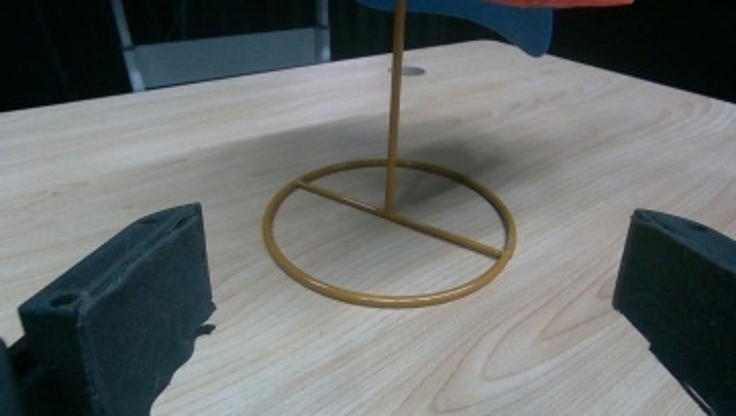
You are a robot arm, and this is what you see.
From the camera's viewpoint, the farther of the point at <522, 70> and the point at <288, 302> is the point at <522, 70>.
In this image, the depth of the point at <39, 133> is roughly 0.400 m.
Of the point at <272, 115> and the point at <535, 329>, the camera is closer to the point at <535, 329>.
